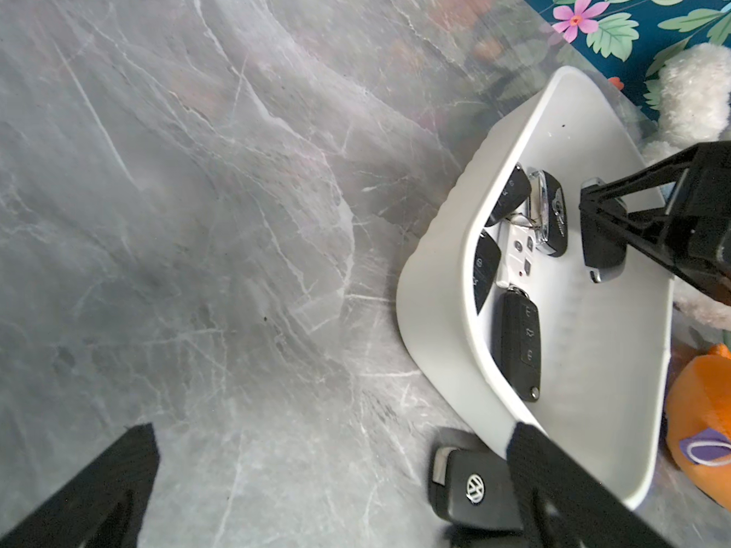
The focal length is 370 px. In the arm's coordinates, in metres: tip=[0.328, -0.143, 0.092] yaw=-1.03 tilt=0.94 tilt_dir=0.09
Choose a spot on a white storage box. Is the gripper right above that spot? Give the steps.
White storage box: pixel (603, 325)
Spot straight below the gripper: (245, 416)
Offset right in the picture ≈ 0.236 m
Offset up in the picture ≈ 0.046 m
Picture right, in the arm's axes = (cos(yaw), sin(yaw)) = (cos(-1.03), sin(-1.03)) = (0.515, -0.857)
Picture up, in the arm's axes = (-sin(yaw), cos(yaw)) = (0.857, 0.515)
Move = offset right * picture right + offset up * picture up = 0.236 * (0.515, -0.857) + 0.046 * (0.857, 0.515) = (0.161, -0.179) m
Target = tip + move = (0.328, -0.143) + (0.161, -0.179) = (0.489, -0.322) m
Length of the move = sqrt(0.161^2 + (-0.179)^2) = 0.241 m
Lined up (within 0.02 m)? 0.241 >= 0.02, so no
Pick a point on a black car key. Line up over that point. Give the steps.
Black car key: pixel (516, 345)
Spot straight below the gripper: (245, 416)
Offset right in the picture ≈ 0.164 m
Offset up in the picture ≈ 0.032 m
Picture right, in the arm's axes = (cos(yaw), sin(yaw)) = (cos(-1.03), sin(-1.03)) = (0.515, -0.857)
Picture up, in the arm's axes = (-sin(yaw), cos(yaw)) = (0.857, 0.515)
Move = offset right * picture right + offset up * picture up = 0.164 * (0.515, -0.857) + 0.032 * (0.857, 0.515) = (0.112, -0.124) m
Target = tip + move = (0.328, -0.143) + (0.112, -0.124) = (0.440, -0.267) m
Length of the move = sqrt(0.112^2 + (-0.124)^2) = 0.167 m
Already lined up (within 0.02 m)? 0.167 >= 0.02, so no
